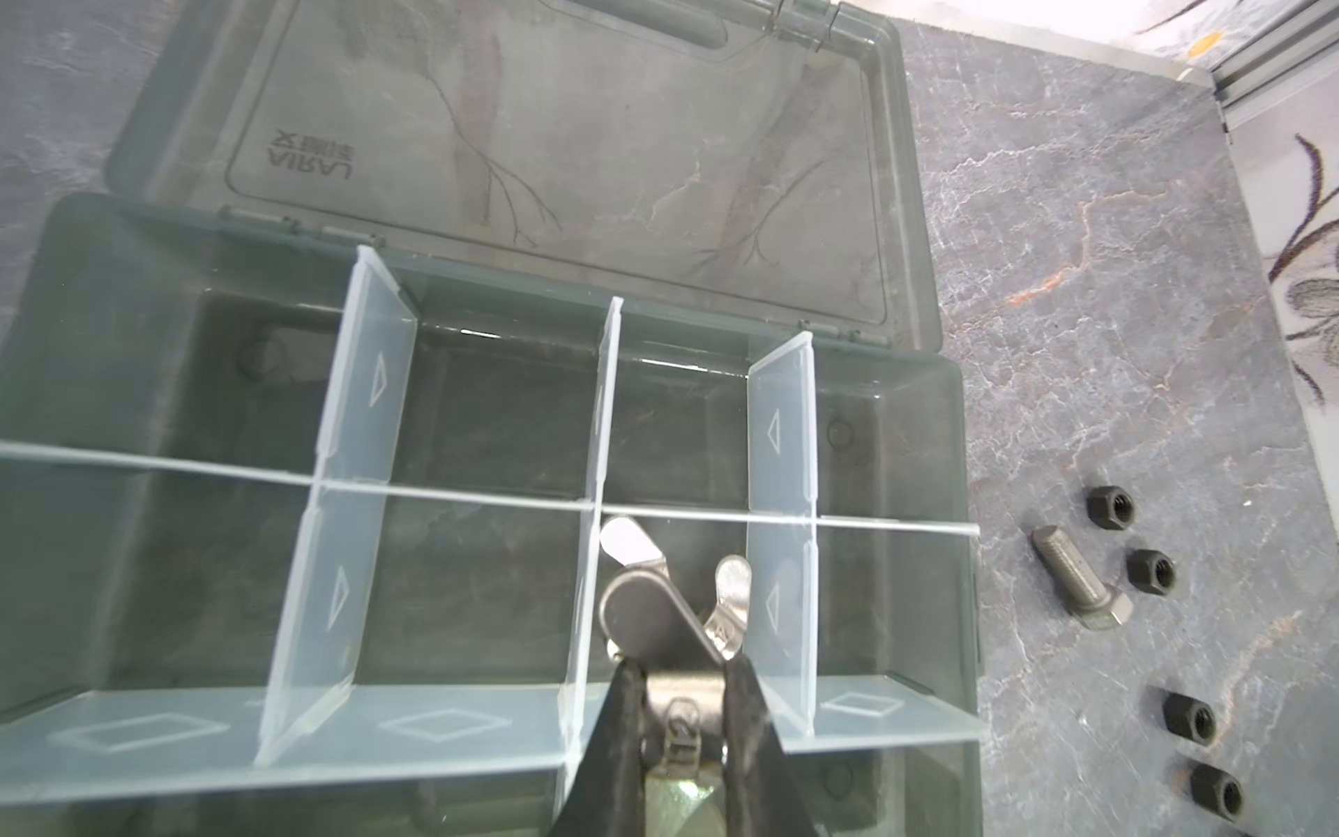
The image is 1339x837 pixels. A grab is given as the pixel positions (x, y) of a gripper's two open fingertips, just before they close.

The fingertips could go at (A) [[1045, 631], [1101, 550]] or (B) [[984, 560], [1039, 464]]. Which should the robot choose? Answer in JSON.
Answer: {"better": "A", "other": "misses"}

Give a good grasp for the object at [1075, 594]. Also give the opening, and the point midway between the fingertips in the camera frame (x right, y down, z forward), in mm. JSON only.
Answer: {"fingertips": [[1049, 603], [1100, 564]], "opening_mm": 46, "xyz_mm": [211, 86, 252]}

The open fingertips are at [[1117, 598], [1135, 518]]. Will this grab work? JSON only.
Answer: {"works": false, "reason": "slips"}

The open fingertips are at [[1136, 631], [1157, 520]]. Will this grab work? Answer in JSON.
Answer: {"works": true}

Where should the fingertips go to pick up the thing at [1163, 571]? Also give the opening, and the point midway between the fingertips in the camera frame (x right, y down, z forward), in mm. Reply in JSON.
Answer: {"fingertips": [[1140, 529], [1147, 612]], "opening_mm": 45, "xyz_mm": [268, 86, 273]}

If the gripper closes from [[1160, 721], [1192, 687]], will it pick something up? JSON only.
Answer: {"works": true}

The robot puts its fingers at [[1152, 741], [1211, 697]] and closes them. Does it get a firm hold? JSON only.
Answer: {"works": true}

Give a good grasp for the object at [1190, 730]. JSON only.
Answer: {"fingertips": [[1181, 758], [1181, 672]]}

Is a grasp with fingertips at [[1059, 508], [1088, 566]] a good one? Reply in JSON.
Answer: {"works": false, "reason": "misses"}

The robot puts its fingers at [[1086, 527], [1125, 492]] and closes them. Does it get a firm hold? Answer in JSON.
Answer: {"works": true}

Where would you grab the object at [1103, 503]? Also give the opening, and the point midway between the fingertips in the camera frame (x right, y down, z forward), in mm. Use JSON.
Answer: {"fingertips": [[1099, 467], [1110, 549]], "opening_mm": 44, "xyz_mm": [244, 52, 272]}

